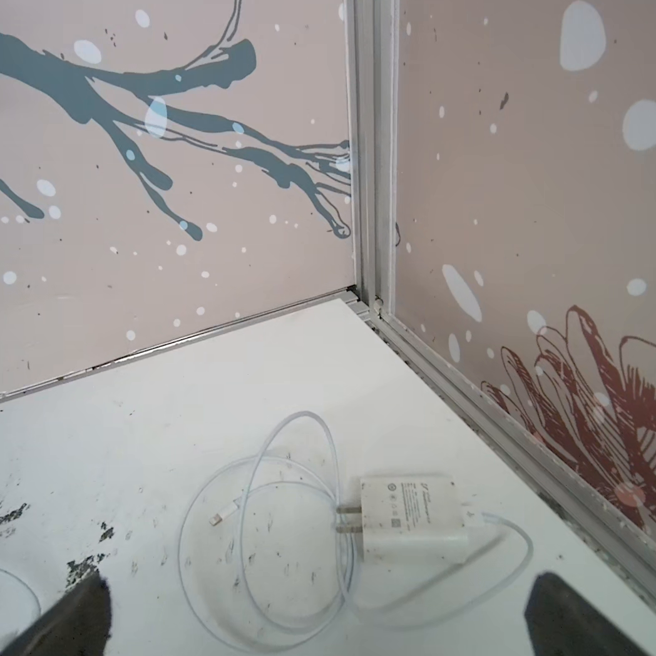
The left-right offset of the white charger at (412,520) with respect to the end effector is five centimetres right.
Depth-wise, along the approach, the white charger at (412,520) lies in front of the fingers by eleven centimetres.
